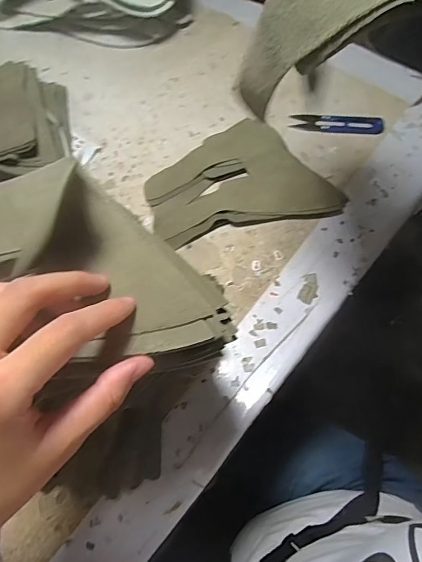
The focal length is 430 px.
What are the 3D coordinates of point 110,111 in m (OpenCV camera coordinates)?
(-0.122, -0.206, 0.529)

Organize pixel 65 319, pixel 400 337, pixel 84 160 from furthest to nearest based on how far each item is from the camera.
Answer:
pixel 400 337 → pixel 84 160 → pixel 65 319

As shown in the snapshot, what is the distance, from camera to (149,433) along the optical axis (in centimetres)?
35.7

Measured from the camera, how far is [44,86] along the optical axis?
0.515 meters

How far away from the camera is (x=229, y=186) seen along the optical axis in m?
0.458

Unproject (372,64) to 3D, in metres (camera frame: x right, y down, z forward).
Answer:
(0.197, -0.264, 0.525)

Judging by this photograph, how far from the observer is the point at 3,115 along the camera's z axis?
46.9 centimetres

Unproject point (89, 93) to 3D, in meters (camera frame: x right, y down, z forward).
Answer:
(-0.150, -0.234, 0.543)

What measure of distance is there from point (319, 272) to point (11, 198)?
28.0 centimetres

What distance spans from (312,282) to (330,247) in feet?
0.147

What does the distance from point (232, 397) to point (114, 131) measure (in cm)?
34.2

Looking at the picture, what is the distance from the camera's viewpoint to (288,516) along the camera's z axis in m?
0.409

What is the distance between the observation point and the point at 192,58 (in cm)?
55.2

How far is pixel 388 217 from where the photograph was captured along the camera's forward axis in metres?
0.439

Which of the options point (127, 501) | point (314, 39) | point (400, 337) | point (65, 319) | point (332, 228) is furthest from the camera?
point (400, 337)

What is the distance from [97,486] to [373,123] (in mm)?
467

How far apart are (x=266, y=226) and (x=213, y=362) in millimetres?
153

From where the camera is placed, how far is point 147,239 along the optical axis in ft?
0.806

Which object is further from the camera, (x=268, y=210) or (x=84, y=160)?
(x=84, y=160)

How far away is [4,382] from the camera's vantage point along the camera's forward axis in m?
0.162

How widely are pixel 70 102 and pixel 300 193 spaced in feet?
1.017

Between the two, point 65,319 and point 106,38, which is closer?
point 65,319

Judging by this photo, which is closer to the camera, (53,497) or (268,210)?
(53,497)
